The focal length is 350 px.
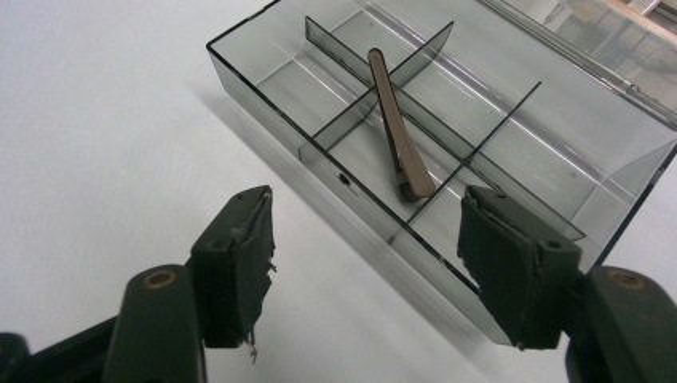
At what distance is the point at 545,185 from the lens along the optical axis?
0.613 ft

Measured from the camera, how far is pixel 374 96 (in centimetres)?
18.8

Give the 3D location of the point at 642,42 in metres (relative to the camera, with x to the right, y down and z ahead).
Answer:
(0.210, -0.103, 0.238)

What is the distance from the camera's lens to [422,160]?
0.609 feet

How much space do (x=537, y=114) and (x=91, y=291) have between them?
9.97 inches

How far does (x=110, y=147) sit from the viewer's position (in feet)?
0.61

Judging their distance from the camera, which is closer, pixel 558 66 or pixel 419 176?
pixel 419 176

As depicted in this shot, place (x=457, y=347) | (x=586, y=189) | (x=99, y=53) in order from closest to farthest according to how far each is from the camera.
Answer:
1. (x=457, y=347)
2. (x=586, y=189)
3. (x=99, y=53)

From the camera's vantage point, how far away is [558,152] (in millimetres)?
195

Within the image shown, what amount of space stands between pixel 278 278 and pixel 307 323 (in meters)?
0.02

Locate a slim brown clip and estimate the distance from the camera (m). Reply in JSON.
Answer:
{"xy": [398, 133], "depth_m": 0.173}

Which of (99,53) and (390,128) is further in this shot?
(99,53)

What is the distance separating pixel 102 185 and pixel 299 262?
11.0 cm

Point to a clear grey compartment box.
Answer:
(264, 85)

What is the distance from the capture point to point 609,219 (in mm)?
181

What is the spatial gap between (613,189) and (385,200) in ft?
0.41

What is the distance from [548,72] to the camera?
0.711 ft

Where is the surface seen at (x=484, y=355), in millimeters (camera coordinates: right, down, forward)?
(66, 74, 156)

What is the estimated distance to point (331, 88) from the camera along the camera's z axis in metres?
0.20
